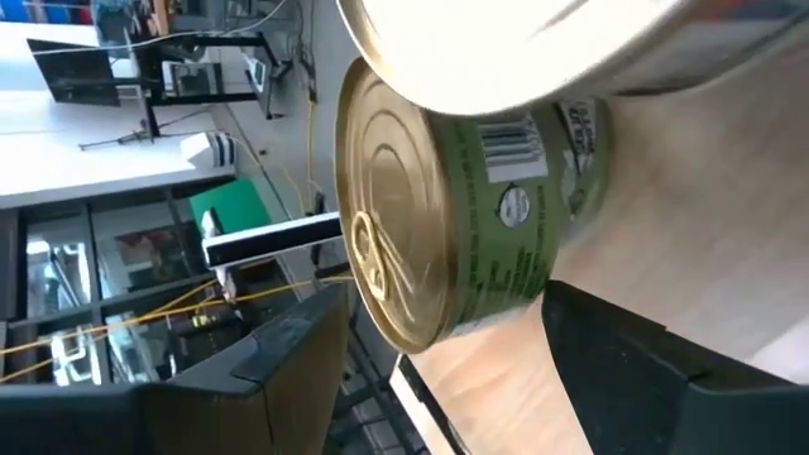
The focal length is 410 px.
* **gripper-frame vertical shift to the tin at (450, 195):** Up 30 mm
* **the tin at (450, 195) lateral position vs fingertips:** Left 2 mm
